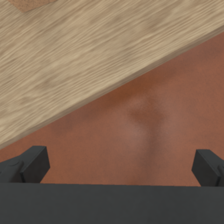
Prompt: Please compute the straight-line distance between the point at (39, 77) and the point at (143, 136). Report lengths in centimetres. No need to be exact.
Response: 69 centimetres.

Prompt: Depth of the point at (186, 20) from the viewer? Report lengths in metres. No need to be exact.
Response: 0.16 metres.

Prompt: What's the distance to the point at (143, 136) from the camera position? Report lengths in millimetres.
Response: 810 millimetres.

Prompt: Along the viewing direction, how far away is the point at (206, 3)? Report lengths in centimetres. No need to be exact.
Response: 15 centimetres.

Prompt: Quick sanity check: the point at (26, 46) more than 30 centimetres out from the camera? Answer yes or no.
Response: No.

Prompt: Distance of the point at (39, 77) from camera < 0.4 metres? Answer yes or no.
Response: Yes.

